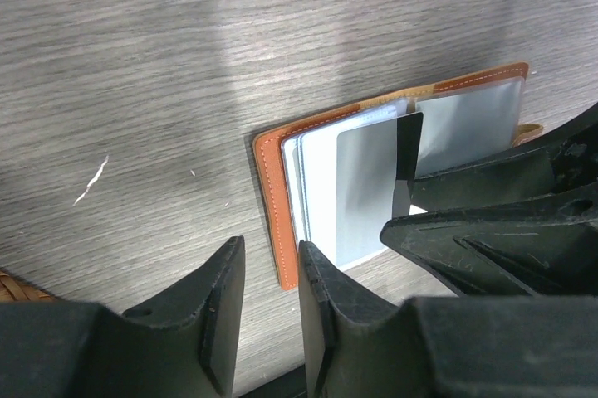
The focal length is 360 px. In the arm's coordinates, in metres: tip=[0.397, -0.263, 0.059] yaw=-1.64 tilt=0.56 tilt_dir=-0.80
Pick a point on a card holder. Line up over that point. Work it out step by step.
Card holder: pixel (269, 140)
Spot straight below the gripper: (238, 204)
Gap right in the image ≈ 0.015 m
Gap up in the image ≈ 0.033 m
Image right, in the arm's axes = (cos(yaw), sin(yaw)) = (cos(-1.64), sin(-1.64)) = (-0.069, -0.998)
Image up, in the arm's axes = (-sin(yaw), cos(yaw)) = (0.998, -0.069)
Move = gap right × image right + gap up × image up = 0.015 × (-0.069, -0.998) + 0.033 × (0.998, -0.069) = (0.032, -0.017) m
Target = tip + move = (0.397, -0.263) + (0.032, -0.017) = (0.429, -0.280) m
Length of the move = √(0.032² + (-0.017)²) = 0.036 m
Lined up already (within 0.02 m)? 0.036 ≥ 0.02, so no
